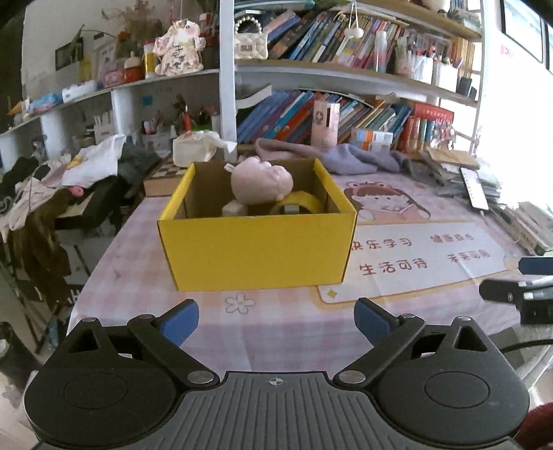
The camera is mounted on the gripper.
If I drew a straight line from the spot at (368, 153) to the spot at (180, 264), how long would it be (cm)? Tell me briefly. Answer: 65.6 centimeters
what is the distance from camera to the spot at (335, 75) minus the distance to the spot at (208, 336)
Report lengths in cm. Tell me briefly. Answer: About 43.0 centimeters further away.
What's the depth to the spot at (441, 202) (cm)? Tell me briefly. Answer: 61.6 centimeters.
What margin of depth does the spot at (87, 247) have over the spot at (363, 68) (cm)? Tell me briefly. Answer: It's 28.3 centimeters farther away.
